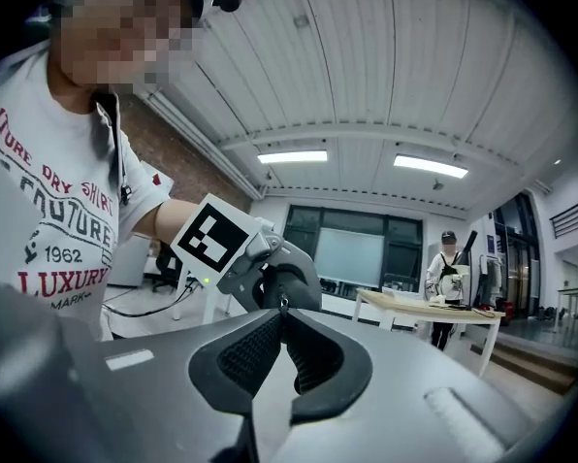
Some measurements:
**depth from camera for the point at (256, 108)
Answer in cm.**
about 178 centimetres

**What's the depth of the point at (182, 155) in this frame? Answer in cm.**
about 220 centimetres

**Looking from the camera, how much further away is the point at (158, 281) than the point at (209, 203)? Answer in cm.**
about 166 centimetres

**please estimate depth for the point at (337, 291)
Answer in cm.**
about 331 centimetres

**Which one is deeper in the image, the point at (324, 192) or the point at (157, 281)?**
the point at (324, 192)

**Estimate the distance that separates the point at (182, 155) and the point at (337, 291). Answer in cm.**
about 439 centimetres

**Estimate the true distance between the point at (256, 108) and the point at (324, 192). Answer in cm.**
about 242 centimetres

